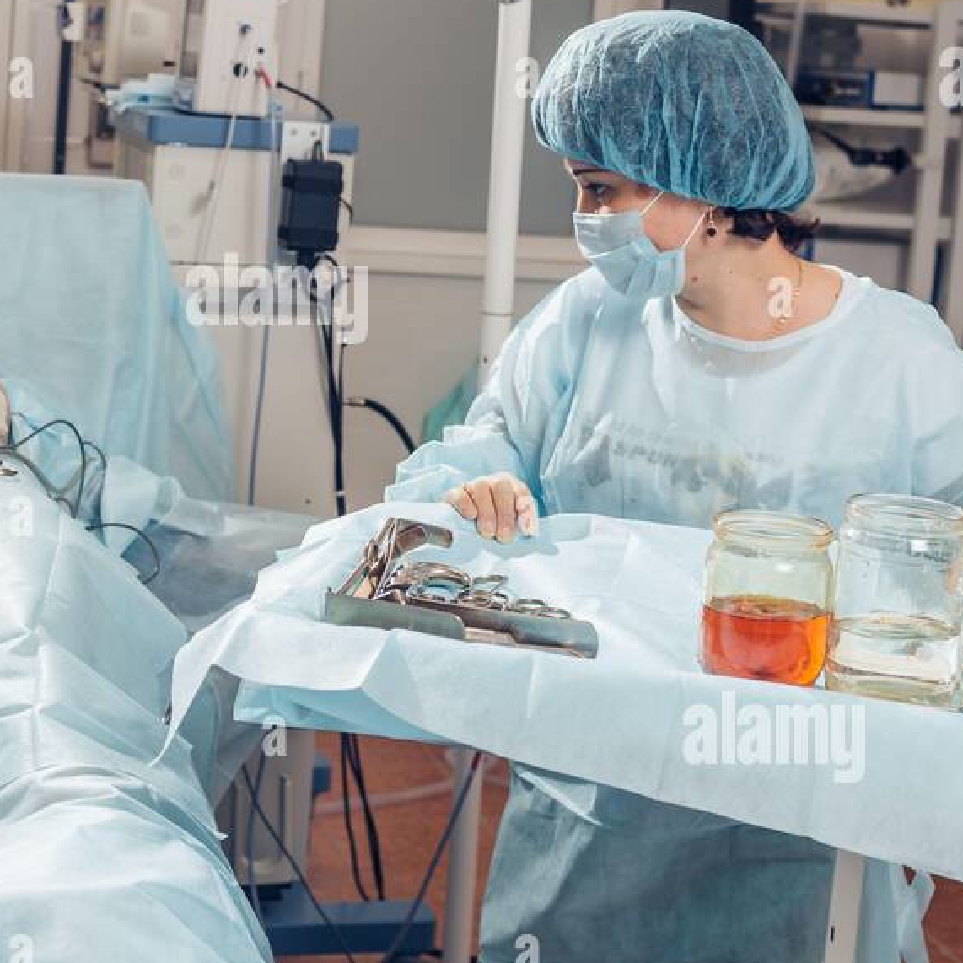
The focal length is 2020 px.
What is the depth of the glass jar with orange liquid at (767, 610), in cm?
152.0
